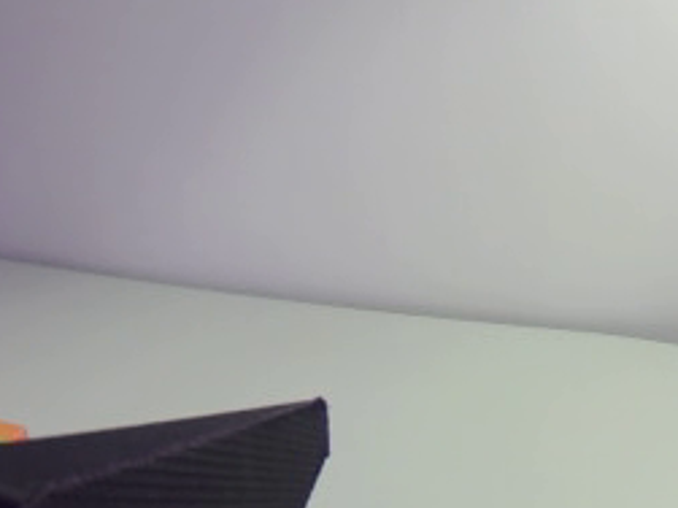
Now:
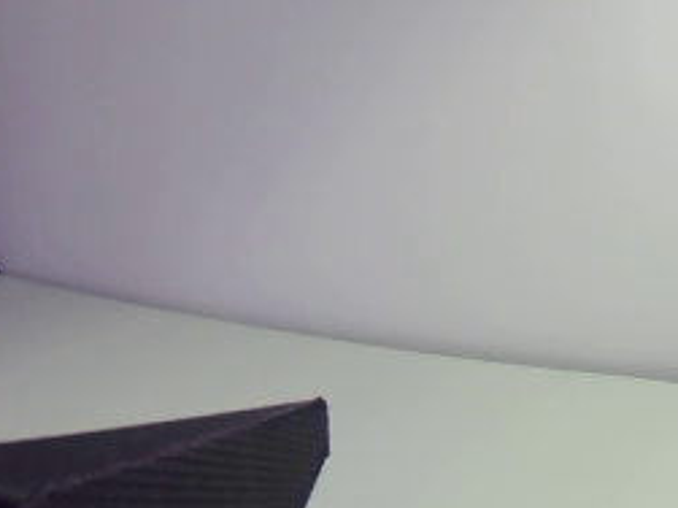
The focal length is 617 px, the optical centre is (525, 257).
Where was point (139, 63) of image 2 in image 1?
[94, 31]
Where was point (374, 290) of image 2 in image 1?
[322, 251]
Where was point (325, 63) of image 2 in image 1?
[277, 26]
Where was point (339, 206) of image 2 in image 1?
[288, 167]
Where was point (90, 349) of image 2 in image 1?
[39, 312]
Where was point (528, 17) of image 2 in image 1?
out of view
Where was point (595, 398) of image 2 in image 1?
[546, 350]
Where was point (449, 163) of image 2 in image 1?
[398, 121]
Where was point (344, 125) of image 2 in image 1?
[294, 86]
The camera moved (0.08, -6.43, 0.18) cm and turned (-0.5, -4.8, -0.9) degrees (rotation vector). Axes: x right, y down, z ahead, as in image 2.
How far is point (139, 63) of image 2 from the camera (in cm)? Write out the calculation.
Same point in image 1: (94, 31)
Lens distortion: too large to triangulate
Depth by eye ≈ 75.3 cm
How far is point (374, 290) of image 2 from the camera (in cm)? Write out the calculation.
Same point in image 1: (322, 251)
Lens distortion: too large to triangulate
Depth by eye ≈ 81.4 cm
